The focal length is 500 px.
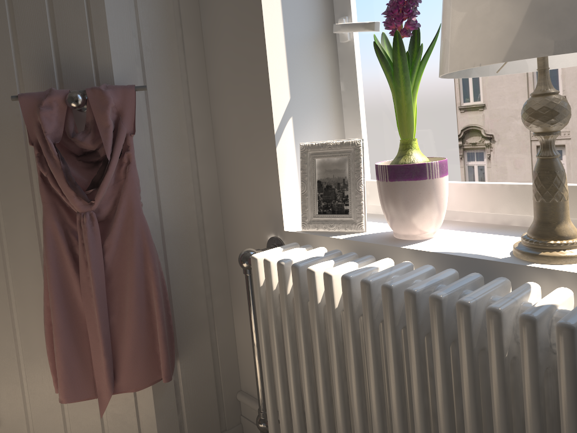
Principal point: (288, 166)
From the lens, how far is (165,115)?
4.59 feet

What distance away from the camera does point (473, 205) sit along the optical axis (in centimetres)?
115

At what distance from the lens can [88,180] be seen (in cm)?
129

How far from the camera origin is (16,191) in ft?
4.42

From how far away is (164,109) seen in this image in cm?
140

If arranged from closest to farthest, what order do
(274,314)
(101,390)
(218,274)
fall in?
(274,314) < (101,390) < (218,274)

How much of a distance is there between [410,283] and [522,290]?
0.60 ft

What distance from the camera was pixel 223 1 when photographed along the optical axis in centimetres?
138

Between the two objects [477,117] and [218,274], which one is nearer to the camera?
[477,117]

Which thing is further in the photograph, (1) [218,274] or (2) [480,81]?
(1) [218,274]

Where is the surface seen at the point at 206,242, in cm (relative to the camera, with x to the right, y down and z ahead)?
(-24, 23, 148)

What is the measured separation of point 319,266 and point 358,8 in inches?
28.6

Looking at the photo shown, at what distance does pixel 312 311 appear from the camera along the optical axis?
1002 mm

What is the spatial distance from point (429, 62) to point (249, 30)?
0.47m

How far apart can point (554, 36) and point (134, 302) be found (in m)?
1.13

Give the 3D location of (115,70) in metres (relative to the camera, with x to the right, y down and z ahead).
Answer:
(-0.45, -0.25, 1.31)

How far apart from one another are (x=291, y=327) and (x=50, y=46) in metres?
0.94

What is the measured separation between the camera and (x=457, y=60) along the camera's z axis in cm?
80

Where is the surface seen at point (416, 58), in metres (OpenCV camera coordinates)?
(0.27, -0.23, 1.04)

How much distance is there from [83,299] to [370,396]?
79 centimetres

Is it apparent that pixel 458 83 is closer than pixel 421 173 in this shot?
No

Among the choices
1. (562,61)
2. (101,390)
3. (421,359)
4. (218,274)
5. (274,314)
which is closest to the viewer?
(421,359)

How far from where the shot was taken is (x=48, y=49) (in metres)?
1.31
